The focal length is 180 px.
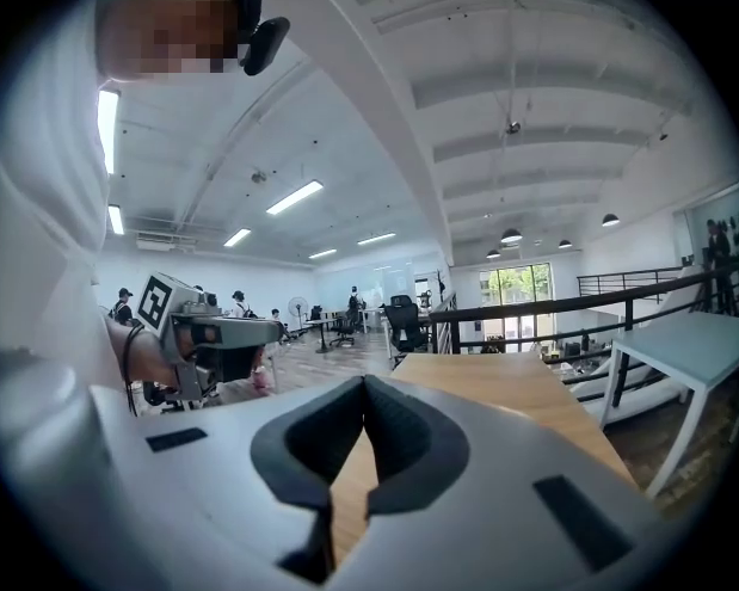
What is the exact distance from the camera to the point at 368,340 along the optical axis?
16.040 ft

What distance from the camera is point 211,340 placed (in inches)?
6.35

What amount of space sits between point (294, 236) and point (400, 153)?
5.575 metres

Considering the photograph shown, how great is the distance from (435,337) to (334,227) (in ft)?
17.774

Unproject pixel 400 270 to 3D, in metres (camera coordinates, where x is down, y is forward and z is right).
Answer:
(-0.824, 5.853, 1.025)

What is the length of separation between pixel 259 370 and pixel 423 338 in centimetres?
236.0

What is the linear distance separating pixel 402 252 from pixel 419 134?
376.6 centimetres

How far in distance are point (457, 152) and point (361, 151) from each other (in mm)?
1774

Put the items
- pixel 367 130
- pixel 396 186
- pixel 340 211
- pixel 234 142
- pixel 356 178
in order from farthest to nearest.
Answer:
pixel 340 211
pixel 396 186
pixel 356 178
pixel 367 130
pixel 234 142

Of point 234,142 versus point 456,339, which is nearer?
point 456,339

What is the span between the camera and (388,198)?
4.308m

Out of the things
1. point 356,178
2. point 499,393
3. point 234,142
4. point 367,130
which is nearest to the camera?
point 499,393

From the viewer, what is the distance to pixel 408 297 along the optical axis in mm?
2464

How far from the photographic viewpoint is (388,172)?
3261 millimetres

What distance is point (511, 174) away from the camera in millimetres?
3136

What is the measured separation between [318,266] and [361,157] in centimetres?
444.1

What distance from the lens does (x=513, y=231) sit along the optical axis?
332.3 centimetres

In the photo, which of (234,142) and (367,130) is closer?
(234,142)

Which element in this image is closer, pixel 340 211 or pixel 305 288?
pixel 340 211

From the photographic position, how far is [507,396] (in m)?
0.534

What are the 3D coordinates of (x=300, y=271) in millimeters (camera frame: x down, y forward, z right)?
(-922, 6689, -2692)

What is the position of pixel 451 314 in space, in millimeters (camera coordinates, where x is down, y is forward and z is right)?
(135, 1198, 575)

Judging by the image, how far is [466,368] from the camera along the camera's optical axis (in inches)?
33.81
